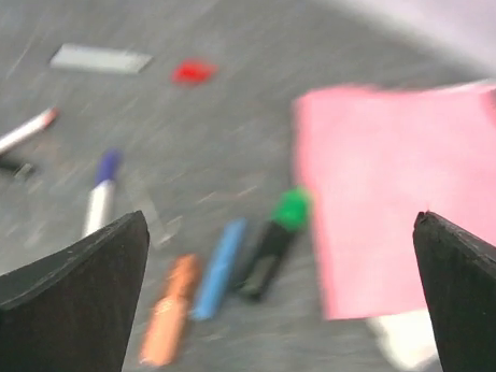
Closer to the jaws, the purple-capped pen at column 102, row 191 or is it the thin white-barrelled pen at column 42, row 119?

The purple-capped pen.

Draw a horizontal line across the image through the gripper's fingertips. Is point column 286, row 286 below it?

Yes.

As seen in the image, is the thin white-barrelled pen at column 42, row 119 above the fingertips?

Yes.

